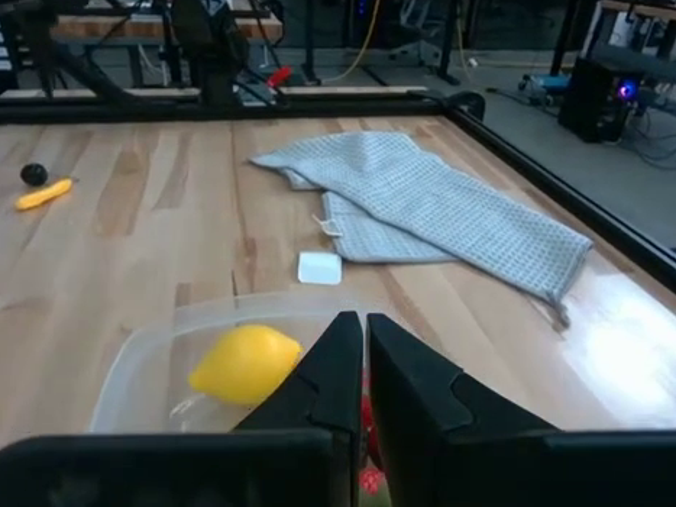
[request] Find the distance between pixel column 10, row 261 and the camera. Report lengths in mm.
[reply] ~384 millimeters
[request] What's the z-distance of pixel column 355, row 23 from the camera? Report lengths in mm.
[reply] ~4553 millimeters
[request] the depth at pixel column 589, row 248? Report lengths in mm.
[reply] ~426 millimeters
